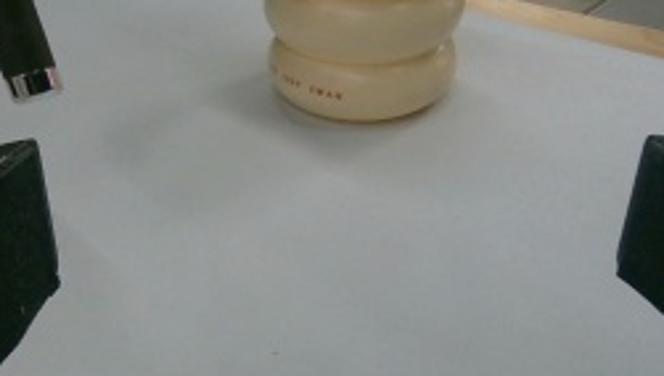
distance the surface at 9,62 to the surface at 625,345 (centimeters): 22.3
depth excess of the surface at 437,70 over the surface at 35,345 (centimeters): 10.6
dist the surface at 416,83 to the surface at 91,27 (centimeters): 26.2
the surface at 625,345 distance from viewpoint (centimeters): 18.9
sensor-to-surface at 609,297 distance (centimeters): 20.5
the surface at 9,62 range from camera (centimeters): 18.7
the surface at 91,27 observed depth (centimeters): 41.2
